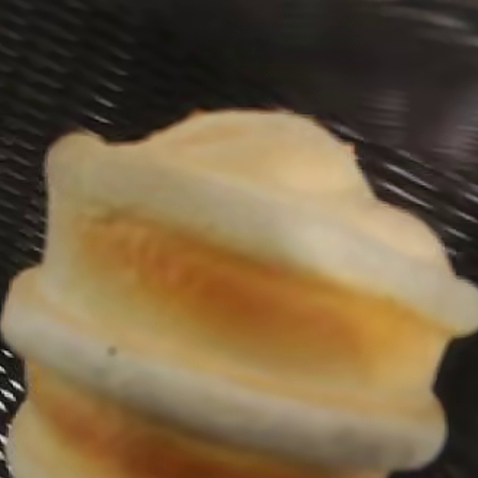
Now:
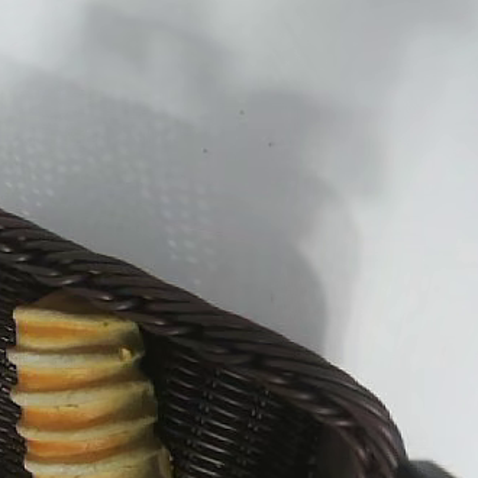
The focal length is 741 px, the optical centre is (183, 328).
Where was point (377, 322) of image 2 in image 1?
out of view
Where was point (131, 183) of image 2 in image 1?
out of view
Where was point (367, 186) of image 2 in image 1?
out of view
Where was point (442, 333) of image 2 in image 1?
out of view
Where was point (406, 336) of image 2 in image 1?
out of view
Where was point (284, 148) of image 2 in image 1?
out of view
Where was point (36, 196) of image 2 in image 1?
out of view
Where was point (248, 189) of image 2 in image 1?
out of view
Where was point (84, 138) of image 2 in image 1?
out of view
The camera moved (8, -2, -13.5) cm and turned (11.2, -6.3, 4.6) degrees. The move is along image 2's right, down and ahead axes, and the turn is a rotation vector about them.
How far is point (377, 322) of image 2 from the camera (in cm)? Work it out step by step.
Same point in image 1: out of view, so can't triangulate
Depth by eye ≈ 31.0 cm
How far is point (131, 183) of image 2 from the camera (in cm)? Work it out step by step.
Same point in image 1: out of view, so can't triangulate
Depth by eye ≈ 34.2 cm
